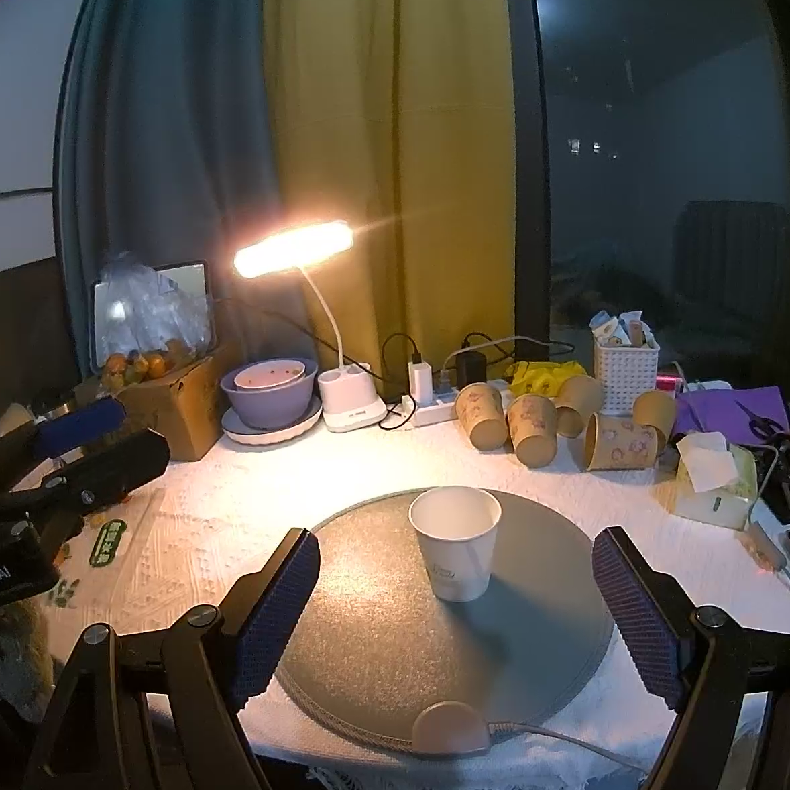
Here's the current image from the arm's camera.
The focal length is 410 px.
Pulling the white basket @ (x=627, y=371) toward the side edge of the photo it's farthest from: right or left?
left
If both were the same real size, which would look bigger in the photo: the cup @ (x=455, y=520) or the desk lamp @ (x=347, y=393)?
the cup
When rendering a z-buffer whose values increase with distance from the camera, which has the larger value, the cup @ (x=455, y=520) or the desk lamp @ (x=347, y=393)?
the desk lamp
